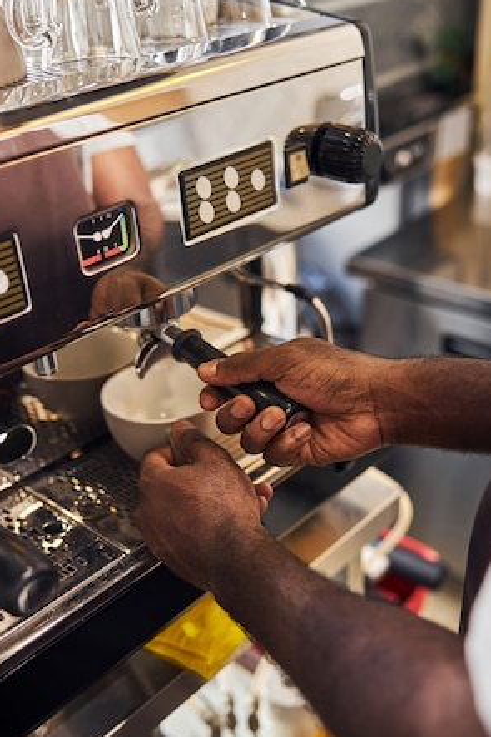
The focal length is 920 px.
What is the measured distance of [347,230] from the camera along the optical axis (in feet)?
6.00

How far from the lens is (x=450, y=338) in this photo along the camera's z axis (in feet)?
5.34

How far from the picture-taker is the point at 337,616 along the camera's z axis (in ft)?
1.67

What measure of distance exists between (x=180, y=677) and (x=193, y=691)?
0.03m

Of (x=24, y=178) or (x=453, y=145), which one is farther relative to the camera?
(x=453, y=145)

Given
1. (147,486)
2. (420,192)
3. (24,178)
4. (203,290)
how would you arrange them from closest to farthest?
1. (24,178)
2. (147,486)
3. (203,290)
4. (420,192)

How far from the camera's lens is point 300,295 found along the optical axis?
0.86 m

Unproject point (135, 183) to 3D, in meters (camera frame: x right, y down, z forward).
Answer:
(-0.07, -0.12, 0.62)

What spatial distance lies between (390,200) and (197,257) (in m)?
1.18

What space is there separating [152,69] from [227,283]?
66 centimetres

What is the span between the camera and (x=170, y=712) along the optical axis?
72 cm

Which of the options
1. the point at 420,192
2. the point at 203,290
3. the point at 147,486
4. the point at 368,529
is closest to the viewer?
the point at 147,486

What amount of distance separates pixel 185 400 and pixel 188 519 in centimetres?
25

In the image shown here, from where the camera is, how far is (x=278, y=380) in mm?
772

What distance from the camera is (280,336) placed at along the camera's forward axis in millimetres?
926

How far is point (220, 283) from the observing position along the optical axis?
1.26 meters

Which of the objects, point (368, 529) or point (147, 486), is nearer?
point (147, 486)

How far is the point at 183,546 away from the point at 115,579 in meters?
0.06

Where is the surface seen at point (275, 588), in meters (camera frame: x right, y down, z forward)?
(0.02, 0.13, 0.55)

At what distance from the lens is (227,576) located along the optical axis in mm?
583

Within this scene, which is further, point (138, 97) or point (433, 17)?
point (433, 17)

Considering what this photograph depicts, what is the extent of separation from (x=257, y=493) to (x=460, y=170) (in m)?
1.45

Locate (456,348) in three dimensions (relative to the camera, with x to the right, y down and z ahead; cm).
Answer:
(38, -4, 163)
